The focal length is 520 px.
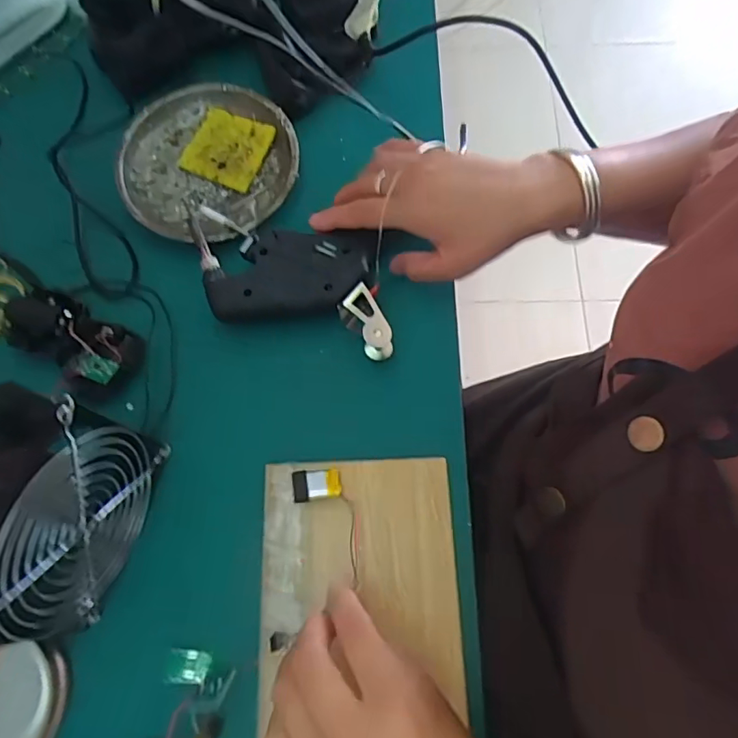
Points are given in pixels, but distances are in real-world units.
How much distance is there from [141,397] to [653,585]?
13.34 inches

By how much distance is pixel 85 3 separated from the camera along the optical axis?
17.38 inches

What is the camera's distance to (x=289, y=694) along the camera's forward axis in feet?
0.80

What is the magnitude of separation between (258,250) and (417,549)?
236 millimetres

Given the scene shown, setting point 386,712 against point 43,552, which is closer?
point 386,712

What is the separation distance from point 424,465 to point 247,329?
0.16m

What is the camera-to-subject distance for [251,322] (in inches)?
15.05

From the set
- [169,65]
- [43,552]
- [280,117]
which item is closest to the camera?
[43,552]

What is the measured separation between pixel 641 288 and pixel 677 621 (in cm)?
16.7

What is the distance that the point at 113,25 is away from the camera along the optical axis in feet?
1.49

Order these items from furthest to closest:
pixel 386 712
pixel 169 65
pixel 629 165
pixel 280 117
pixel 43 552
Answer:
pixel 169 65 > pixel 280 117 > pixel 629 165 > pixel 43 552 > pixel 386 712

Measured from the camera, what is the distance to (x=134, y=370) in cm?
38.4

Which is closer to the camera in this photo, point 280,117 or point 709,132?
point 709,132

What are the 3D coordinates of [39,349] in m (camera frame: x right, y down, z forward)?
(-0.245, -0.014, 0.390)

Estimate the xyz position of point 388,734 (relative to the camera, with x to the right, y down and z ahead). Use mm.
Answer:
(8, 153, 219)

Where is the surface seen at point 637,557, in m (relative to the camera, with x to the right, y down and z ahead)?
(0.133, 0.094, 0.260)

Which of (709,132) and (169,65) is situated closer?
(709,132)

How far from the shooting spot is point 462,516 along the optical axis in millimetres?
366

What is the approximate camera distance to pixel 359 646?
0.25 m

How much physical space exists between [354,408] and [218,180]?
0.22 m

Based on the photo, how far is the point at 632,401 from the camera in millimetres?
262

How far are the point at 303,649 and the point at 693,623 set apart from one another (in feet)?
0.59

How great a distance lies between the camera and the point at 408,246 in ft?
1.25
